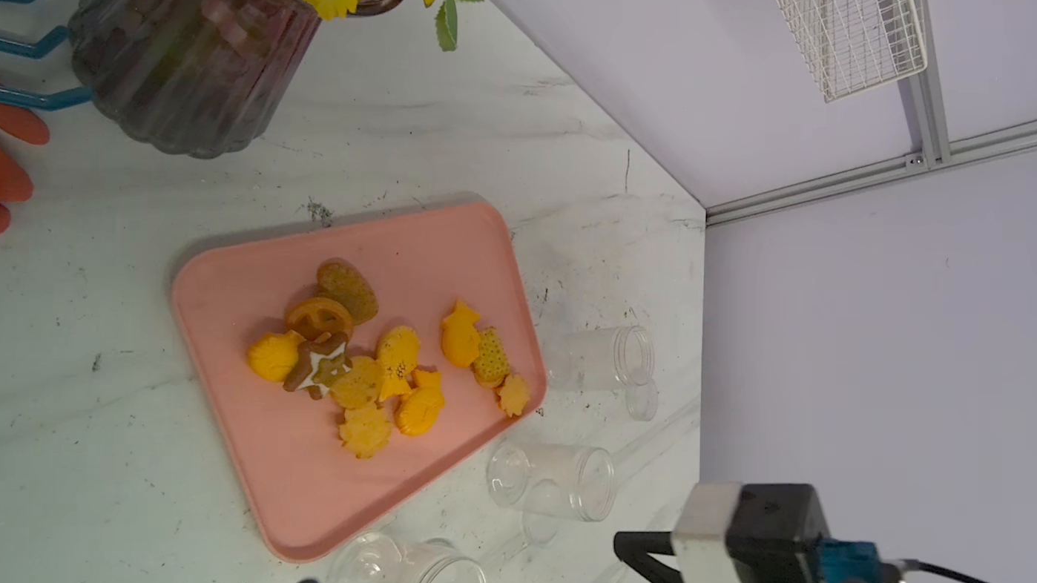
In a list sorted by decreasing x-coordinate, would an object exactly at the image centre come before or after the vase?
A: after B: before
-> B
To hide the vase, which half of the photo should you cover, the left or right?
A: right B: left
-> B
